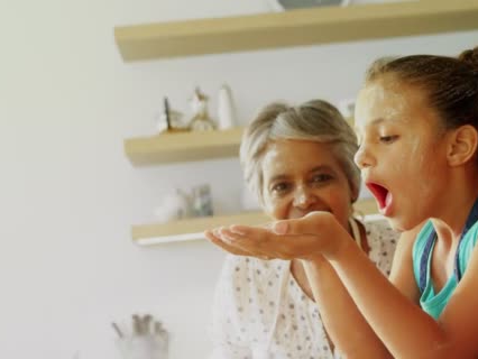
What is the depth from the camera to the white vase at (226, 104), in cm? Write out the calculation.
Edges: (224, 83), (227, 129)
Actual size across the view ≈ 18.6 cm
Size in the image = √((227 - 224)² + (129 - 83)²) = 46 px
Focal length ≈ 940 px
Distance from the camera = focal length × actual size / size in the image = 940 × 18.6 / 46 = 380.1 cm
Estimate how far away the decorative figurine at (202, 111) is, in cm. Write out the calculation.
Edges: (198, 86), (199, 131)
Actual size across the view ≈ 18.0 cm
Size in the image = √((199 - 198)² + (131 - 86)²) = 45 px
Distance from the camera = focal length × actual size / size in the image = 940 × 18.0 / 45 = 376.0 cm
